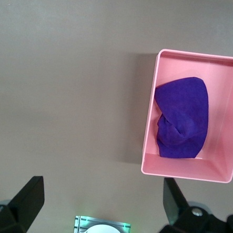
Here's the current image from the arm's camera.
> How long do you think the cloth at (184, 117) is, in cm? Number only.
23.8
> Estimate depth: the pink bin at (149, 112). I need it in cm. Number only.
52.0
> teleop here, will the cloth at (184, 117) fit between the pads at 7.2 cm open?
nope
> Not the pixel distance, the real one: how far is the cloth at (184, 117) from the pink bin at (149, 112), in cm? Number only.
10.7
